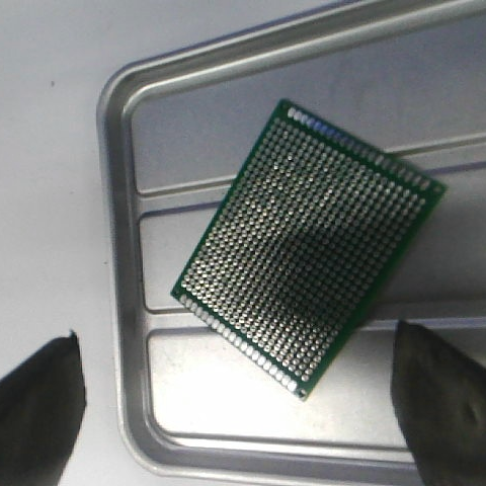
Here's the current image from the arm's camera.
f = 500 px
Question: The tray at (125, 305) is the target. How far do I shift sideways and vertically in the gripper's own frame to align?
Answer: 4.3 cm to the left; 2.3 cm down

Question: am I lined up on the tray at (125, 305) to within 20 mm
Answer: No

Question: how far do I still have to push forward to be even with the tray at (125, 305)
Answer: About 7.1 cm

